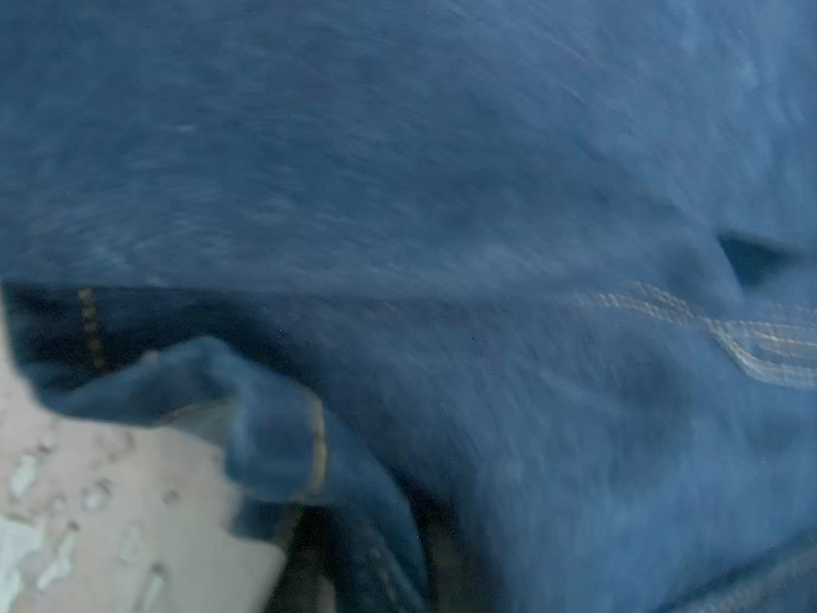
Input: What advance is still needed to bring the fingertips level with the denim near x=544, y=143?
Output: 4.7 centimeters
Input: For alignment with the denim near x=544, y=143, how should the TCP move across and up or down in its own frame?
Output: right: 4.4 centimeters; up: 6.7 centimeters
